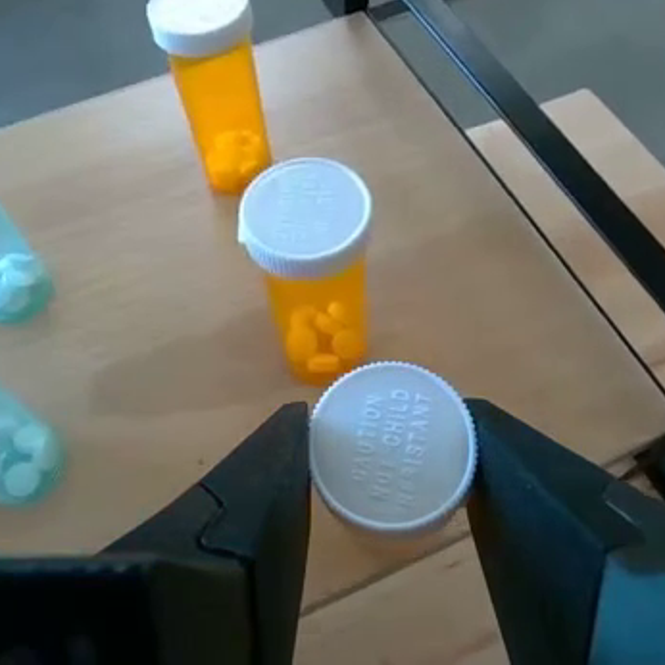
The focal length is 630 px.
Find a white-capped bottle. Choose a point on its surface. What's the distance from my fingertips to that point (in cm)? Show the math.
Where the fingertips would meet: pixel (394, 426), depth: about 10.9 cm
White-capped bottle: pixel (394, 446), depth: about 9.8 cm
Forward = object depth - fingertip depth = 9.8 - 10.9 = -1.1 cm
Right of the fingertips: about -0.1 cm
Down from the fingertips: about 0.1 cm
Distance = sqrt(forward^2 + right^2 + down^2) = sqrt((-1.1)^2 + (-0.1)^2 + 0.1^2) = 1.1 cm
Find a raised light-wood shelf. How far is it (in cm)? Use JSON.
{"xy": [466, 291], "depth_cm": 18.7}
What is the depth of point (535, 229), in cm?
19.7
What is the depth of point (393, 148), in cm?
21.7
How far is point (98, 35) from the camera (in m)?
1.945
